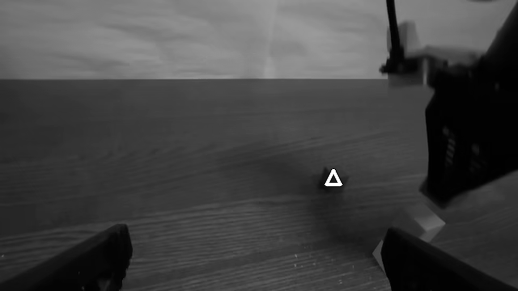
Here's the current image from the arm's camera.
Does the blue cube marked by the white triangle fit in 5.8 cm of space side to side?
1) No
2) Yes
2
